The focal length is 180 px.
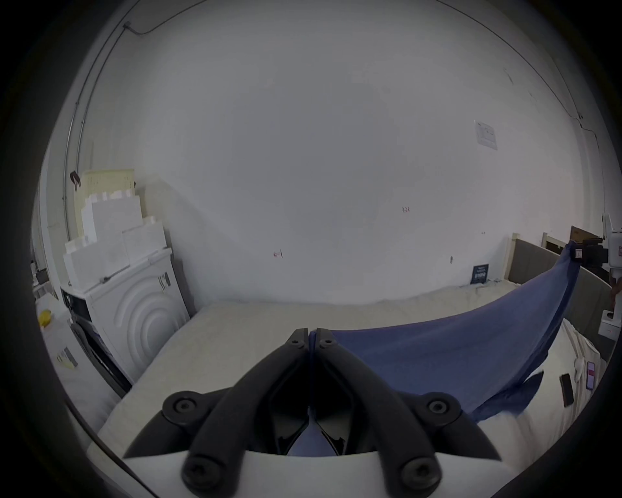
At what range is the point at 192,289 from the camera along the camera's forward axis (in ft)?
3.252

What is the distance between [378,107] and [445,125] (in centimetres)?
40.2

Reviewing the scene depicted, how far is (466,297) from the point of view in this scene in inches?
29.79

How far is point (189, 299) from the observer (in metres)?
1.015

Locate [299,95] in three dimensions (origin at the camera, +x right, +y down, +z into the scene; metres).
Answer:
(-0.055, -0.732, 0.672)

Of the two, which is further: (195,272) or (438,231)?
(195,272)

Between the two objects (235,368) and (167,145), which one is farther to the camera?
(167,145)

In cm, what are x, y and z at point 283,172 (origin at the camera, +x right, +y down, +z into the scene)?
(-12.5, -35.1, 79.0)

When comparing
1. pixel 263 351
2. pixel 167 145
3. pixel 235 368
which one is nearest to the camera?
pixel 235 368

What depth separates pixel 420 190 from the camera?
2.578 feet

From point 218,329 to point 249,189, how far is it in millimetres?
663

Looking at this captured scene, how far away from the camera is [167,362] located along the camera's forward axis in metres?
0.469

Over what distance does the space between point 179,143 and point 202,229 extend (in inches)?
20.77

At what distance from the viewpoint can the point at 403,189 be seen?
789mm

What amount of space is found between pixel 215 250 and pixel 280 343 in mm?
601

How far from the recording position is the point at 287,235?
0.875 metres

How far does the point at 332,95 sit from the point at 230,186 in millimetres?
667

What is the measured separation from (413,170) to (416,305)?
673 mm

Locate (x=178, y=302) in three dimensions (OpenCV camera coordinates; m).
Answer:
(-0.743, 0.295, 0.825)

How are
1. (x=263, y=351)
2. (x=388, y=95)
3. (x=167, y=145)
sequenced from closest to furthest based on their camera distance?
(x=263, y=351), (x=388, y=95), (x=167, y=145)

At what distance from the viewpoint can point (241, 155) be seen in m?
0.767

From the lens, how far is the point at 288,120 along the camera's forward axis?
713 millimetres

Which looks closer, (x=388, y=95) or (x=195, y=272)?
(x=388, y=95)
